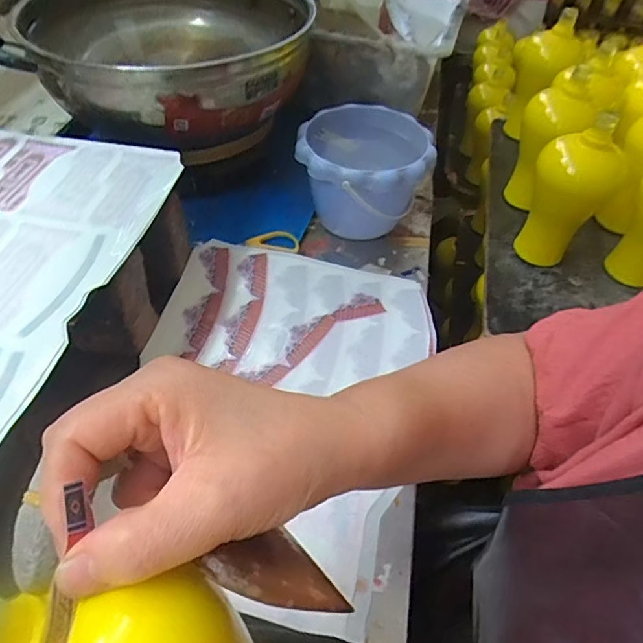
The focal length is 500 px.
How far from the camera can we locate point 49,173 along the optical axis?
475mm

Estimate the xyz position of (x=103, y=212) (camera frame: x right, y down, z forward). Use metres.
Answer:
(-0.189, -0.094, 0.436)

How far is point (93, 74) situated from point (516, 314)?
0.559 m

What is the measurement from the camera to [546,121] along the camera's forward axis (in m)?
0.730

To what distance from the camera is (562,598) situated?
0.221 metres

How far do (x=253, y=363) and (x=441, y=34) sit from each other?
572 mm

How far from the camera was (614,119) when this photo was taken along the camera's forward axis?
596mm

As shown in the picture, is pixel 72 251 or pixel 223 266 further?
pixel 223 266

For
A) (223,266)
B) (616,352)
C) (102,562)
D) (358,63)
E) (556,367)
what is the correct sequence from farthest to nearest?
1. (358,63)
2. (223,266)
3. (556,367)
4. (616,352)
5. (102,562)

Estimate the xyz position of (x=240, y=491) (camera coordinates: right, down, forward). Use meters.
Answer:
(-0.028, 0.059, 0.176)

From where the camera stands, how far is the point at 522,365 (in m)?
0.323

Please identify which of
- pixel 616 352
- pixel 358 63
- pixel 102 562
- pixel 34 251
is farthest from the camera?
pixel 358 63

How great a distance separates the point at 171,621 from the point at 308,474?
0.065 meters

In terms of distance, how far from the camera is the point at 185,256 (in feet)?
1.769

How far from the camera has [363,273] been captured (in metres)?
0.588

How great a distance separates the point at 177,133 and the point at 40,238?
20.6cm

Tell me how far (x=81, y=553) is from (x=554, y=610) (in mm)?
198

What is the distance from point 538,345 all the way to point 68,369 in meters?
0.425

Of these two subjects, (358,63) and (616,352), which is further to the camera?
(358,63)

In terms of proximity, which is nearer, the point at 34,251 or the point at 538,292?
the point at 34,251

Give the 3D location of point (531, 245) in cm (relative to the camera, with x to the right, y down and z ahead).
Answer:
(30.6, -11.1, 73.6)

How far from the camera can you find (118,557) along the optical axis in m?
0.165

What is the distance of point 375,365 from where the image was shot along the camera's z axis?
1.679 feet
